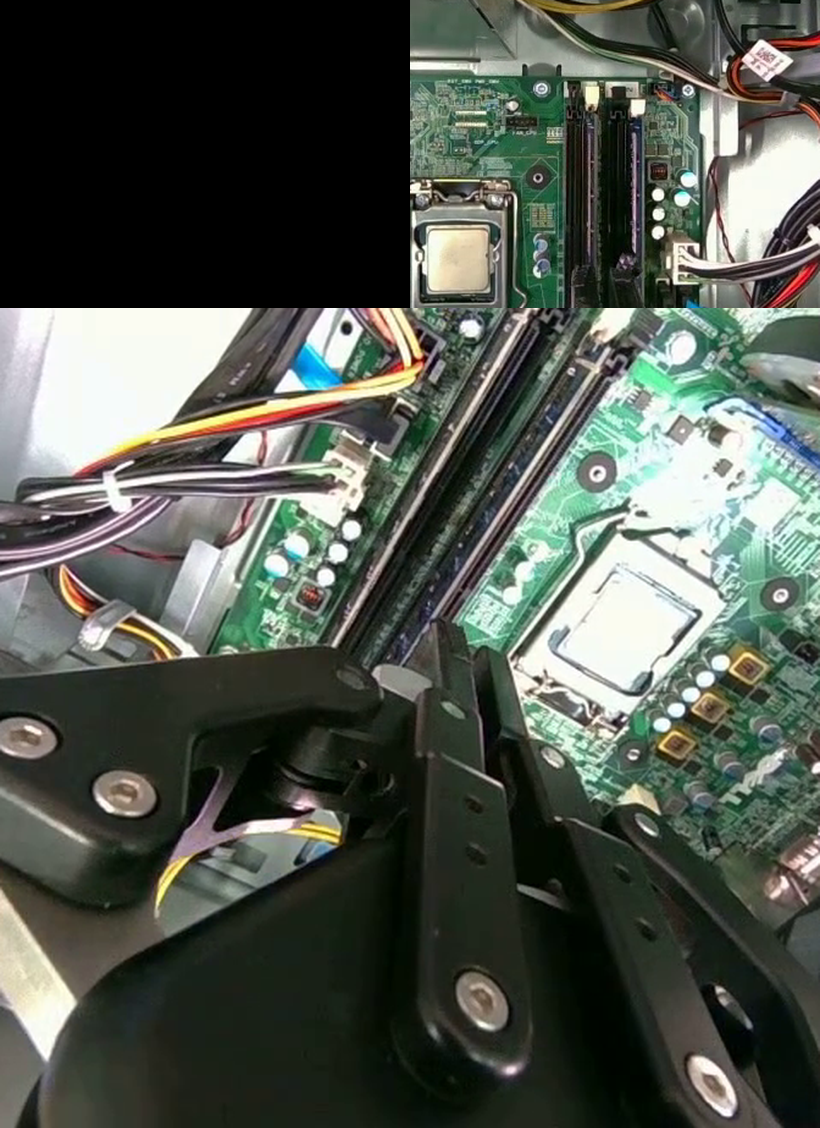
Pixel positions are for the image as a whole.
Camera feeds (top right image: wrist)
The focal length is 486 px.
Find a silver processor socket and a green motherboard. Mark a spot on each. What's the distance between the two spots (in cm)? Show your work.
Silver processor socket: pixel (457, 260), depth ≈ 23.0 cm
Green motherboard: pixel (480, 130), depth ≈ 23.8 cm
Gap across the image ≈ 6.3 cm
Depth gap = 23.8 - 23.0 = 0.8 cm
Distance = √(gap across the image² + depth gap²) = √(6.3² + 0.8²) = 6.4 cm
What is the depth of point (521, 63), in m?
0.248
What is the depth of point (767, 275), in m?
0.191
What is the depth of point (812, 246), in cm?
18.6
